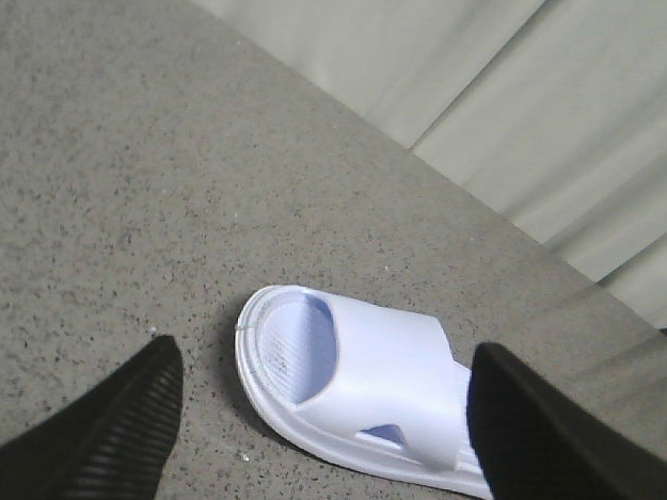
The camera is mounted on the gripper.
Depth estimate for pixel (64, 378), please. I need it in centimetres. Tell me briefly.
The range from the camera to pixel (64, 378) is 22.5 centimetres.
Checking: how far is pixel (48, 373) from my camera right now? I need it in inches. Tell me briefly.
Seen from the camera, pixel (48, 373) lies at a depth of 8.7 inches.
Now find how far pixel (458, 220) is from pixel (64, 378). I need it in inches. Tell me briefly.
The vector from pixel (64, 378) to pixel (458, 220) has a length of 18.1 inches.
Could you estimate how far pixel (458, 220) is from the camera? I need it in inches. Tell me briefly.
Pixel (458, 220) appears at a camera distance of 23.5 inches.
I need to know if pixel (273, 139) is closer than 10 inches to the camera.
nope
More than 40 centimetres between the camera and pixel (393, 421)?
nope
